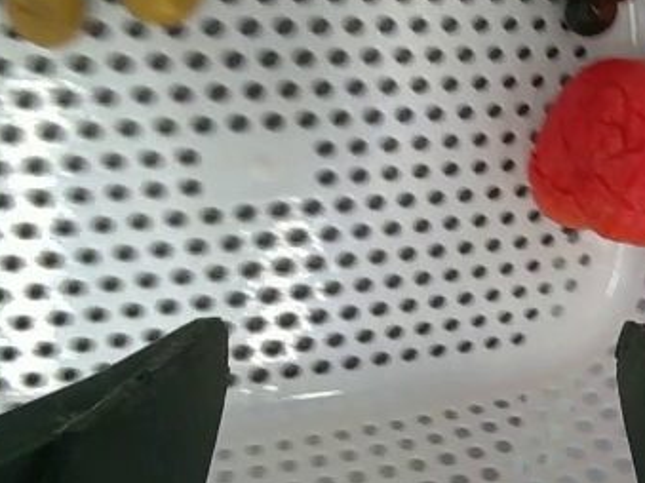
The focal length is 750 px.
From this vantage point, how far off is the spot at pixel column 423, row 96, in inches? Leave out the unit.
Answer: 10.8
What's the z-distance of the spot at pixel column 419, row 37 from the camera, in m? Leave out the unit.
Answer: 0.269
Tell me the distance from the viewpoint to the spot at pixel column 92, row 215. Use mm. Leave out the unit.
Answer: 266
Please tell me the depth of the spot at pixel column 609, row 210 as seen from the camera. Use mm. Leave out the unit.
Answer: 235
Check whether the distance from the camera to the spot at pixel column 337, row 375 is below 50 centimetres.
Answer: yes
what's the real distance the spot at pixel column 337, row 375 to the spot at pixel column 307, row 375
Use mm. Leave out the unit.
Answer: 12
